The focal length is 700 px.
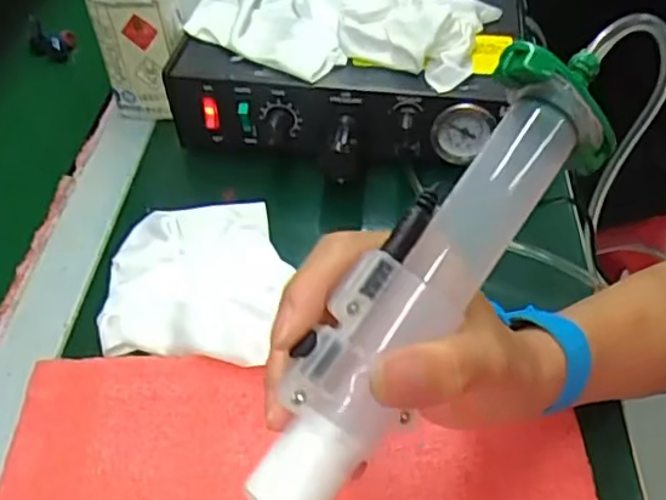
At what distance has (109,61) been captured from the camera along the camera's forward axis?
49.7cm

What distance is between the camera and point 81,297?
0.408 meters

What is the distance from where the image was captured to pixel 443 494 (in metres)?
0.300

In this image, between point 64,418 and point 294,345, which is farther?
point 64,418

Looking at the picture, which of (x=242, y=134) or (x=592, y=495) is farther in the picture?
(x=242, y=134)

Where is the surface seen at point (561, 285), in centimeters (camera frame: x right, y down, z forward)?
(13.4, 2.1, 40.1)

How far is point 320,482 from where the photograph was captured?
0.648ft

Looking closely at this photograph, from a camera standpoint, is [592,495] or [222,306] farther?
[222,306]

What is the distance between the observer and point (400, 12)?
464 millimetres

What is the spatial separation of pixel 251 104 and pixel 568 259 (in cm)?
22.3

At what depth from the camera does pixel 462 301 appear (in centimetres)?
21.7

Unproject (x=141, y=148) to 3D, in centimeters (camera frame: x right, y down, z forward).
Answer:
(-12.8, -6.7, 50.0)

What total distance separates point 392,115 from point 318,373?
0.933 feet

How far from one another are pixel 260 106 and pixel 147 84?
9.2 centimetres

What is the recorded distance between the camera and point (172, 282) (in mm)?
392

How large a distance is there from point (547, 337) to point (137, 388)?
0.656ft

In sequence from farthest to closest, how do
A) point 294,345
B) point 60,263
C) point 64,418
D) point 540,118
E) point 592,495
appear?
point 60,263, point 64,418, point 592,495, point 540,118, point 294,345

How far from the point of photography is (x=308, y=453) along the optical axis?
0.655ft

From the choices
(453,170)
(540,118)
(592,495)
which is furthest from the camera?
(453,170)

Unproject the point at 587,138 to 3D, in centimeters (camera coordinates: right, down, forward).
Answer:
(8.7, -3.8, 23.6)

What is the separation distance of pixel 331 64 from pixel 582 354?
0.264m

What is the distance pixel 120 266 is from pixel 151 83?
15.6 centimetres

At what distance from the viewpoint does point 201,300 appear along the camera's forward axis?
38.6 cm
